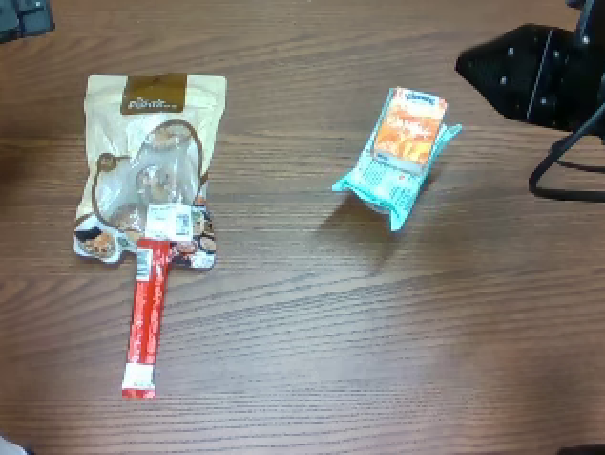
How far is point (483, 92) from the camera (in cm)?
65.3
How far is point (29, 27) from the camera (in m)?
0.685
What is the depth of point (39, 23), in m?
0.686
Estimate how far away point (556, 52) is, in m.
0.588
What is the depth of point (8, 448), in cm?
66.0
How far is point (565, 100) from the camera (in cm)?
59.2
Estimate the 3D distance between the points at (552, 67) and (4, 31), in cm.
40.2
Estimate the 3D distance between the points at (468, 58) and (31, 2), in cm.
34.4
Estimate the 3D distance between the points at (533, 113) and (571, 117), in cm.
3.0
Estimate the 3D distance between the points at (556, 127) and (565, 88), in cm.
3.0
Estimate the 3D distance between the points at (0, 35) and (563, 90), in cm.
41.6
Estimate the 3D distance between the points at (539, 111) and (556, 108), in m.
0.019
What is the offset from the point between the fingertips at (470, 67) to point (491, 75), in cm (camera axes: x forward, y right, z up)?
-0.3, 1.6, -0.6
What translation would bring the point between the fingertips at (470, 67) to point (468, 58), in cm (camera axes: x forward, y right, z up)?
-1.6, -0.5, 0.6
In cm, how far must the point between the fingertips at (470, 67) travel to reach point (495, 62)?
1.9
